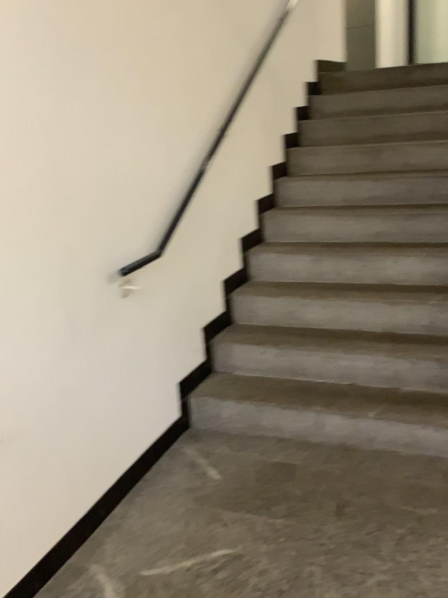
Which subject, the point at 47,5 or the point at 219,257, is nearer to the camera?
the point at 47,5

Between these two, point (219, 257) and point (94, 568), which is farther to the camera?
point (219, 257)

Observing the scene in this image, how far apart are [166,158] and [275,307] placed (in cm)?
104

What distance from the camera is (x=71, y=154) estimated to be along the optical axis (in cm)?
228

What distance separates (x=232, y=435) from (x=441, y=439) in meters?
0.87

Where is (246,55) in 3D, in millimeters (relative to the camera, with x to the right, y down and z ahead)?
(120, -1318, 3782)

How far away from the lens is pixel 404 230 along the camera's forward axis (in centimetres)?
386

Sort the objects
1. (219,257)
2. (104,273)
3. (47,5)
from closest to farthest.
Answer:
(47,5)
(104,273)
(219,257)

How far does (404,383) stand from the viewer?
3.05m

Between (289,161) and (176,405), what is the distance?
221cm

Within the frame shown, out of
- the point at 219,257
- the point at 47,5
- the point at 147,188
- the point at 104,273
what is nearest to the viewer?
the point at 47,5

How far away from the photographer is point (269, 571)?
221cm

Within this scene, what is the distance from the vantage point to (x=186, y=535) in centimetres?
242

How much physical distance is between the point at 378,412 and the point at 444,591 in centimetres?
99

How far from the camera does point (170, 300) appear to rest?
304 cm

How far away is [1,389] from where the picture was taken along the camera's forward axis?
200cm

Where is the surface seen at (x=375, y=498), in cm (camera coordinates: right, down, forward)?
(55, 73, 257)

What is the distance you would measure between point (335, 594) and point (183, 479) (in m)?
0.86

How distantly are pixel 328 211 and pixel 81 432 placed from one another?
7.55 feet

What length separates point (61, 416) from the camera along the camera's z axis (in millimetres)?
2286

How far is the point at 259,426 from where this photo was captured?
306 centimetres

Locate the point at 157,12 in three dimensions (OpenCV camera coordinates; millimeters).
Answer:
(-270, -1151, 2798)

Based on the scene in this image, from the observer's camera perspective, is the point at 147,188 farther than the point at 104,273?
Yes
